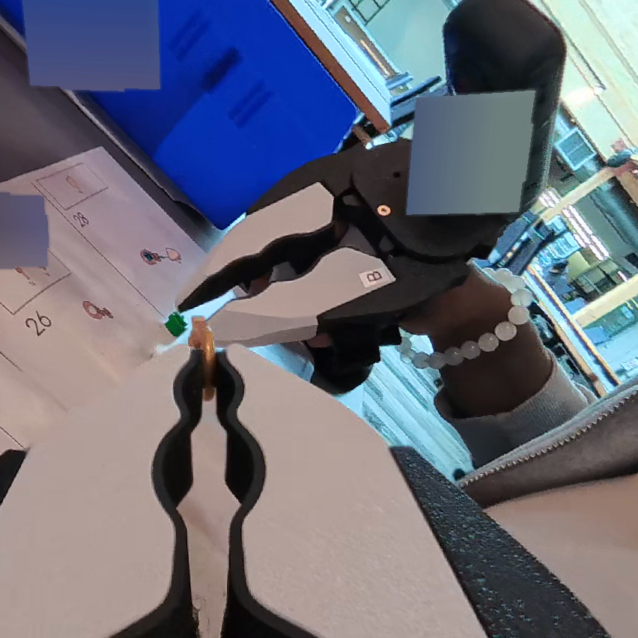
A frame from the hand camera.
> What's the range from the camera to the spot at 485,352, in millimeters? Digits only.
350
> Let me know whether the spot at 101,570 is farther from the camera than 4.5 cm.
yes
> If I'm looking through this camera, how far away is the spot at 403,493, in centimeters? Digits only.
8.8
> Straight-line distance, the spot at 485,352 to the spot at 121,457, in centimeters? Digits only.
28.7
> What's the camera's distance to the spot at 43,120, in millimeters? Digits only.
303
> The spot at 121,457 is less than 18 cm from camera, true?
yes
